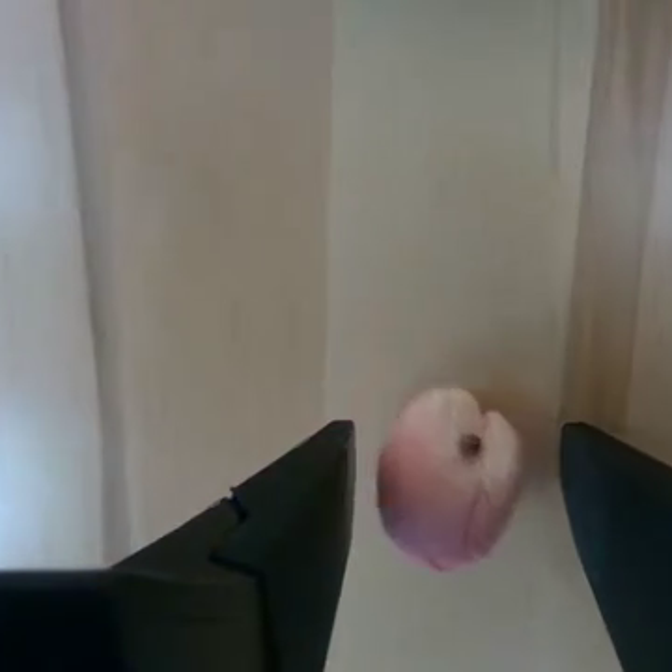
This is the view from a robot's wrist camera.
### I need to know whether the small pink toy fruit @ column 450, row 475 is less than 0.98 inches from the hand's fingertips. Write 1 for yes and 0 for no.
1

